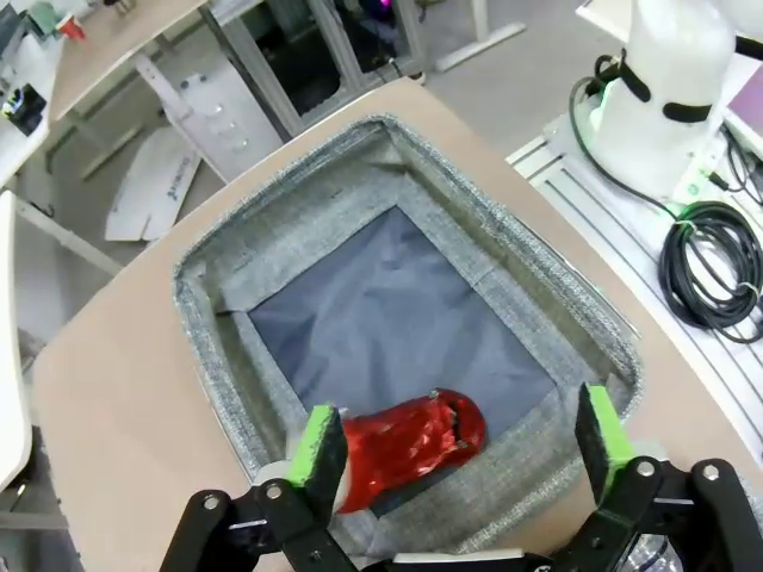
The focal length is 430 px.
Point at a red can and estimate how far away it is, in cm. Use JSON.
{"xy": [405, 447], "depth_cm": 24.5}
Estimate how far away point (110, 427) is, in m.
0.36
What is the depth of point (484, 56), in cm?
153.6
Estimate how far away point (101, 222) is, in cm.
178.7
